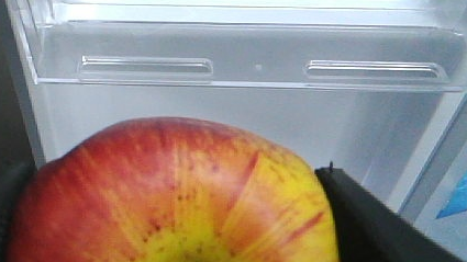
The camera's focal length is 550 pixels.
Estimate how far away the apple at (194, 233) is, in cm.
9.7
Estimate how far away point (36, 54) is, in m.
0.33
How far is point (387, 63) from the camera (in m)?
0.34
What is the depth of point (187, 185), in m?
0.09
